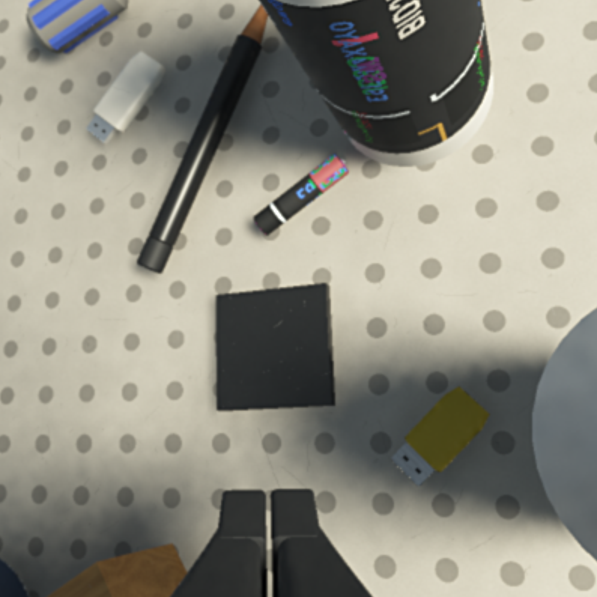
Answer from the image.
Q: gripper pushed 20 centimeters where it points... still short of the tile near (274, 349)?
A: no
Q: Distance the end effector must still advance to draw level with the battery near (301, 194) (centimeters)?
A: approximately 14.7 centimeters
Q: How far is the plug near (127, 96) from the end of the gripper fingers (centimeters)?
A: approximately 24.3 centimeters
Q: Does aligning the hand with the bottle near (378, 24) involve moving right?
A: yes
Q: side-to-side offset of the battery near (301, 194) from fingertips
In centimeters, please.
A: right by 1.5 centimeters
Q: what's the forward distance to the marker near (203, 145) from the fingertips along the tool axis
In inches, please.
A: approximately 6.7 inches
